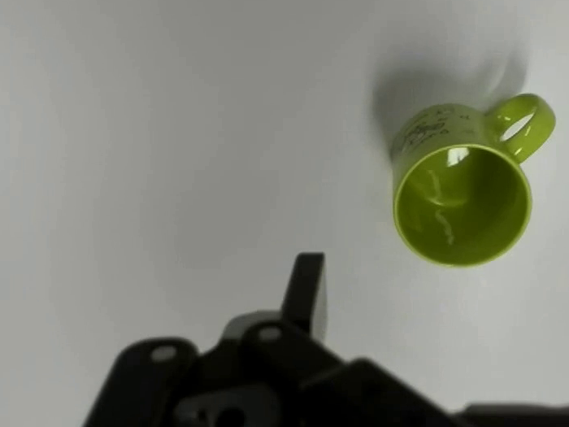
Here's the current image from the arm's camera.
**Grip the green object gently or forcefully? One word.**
Gently

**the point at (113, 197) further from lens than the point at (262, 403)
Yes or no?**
yes

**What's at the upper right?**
It is a mug with a handle.

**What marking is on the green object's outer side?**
It has a small dark printed design on it.

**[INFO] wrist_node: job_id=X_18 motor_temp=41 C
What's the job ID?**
The job ID is X_18.

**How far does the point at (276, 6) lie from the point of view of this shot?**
about 41.0 centimetres

